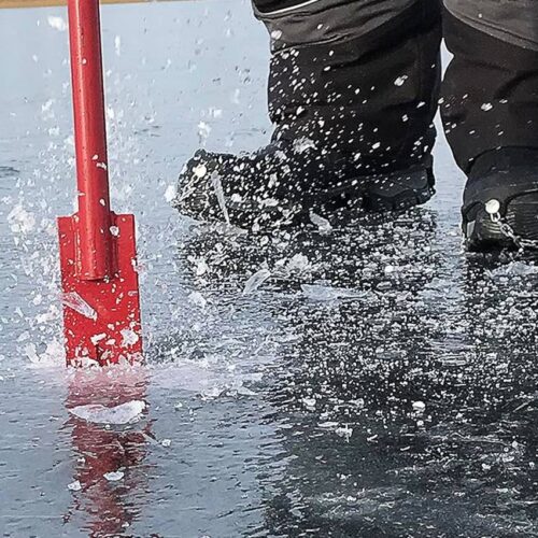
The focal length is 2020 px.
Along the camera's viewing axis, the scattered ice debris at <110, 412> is 1.818 m out.
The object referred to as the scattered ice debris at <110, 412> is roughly 0.065 m long.
